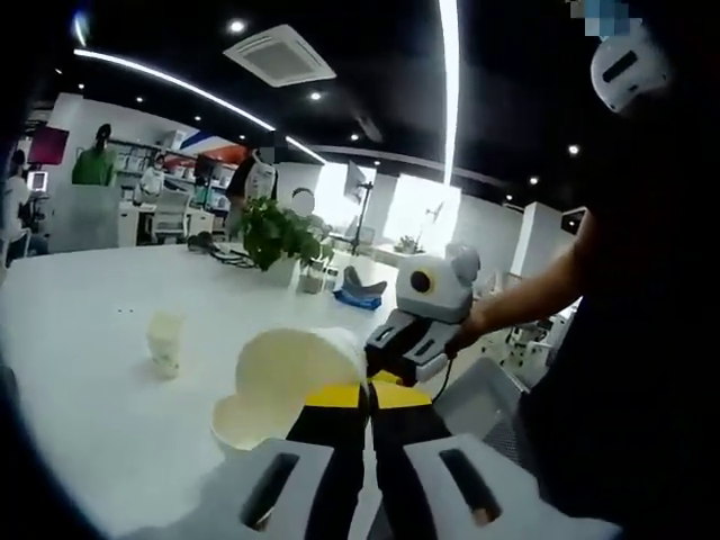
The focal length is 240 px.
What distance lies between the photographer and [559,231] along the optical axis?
382.9 cm

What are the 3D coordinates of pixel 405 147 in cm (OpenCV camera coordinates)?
(89.8, -268.8, 474.1)

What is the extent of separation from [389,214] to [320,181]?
2052 millimetres

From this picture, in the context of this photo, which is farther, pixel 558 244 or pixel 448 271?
pixel 558 244

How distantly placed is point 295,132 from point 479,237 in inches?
200.97

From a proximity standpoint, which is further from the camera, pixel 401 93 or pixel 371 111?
pixel 371 111

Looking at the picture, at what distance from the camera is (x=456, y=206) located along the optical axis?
530.9 centimetres

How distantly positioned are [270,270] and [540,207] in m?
5.329

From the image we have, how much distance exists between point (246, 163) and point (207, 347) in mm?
1526

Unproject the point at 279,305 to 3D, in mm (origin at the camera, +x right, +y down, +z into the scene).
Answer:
(-256, 108, 677)

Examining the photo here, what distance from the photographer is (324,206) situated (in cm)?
585.0

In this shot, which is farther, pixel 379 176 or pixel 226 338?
pixel 379 176

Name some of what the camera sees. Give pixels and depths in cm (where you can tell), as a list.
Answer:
- white table (78, 294)
- potted plant (276, 234): 74.5 cm
- cup (297, 369): 10.6 cm

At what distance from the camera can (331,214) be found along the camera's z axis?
5768mm

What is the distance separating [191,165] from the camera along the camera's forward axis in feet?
12.616

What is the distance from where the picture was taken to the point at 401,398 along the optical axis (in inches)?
3.33

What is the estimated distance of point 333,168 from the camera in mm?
5857

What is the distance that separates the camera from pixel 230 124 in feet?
13.704
